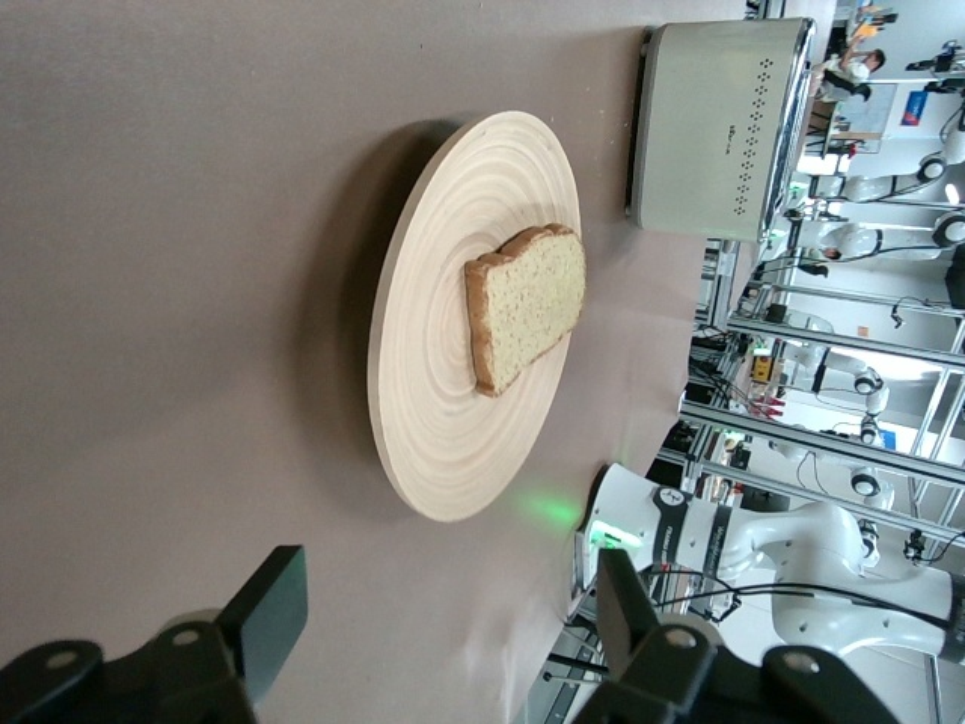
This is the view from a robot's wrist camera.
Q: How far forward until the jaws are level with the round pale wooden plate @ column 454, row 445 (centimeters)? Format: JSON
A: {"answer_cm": 28.3}
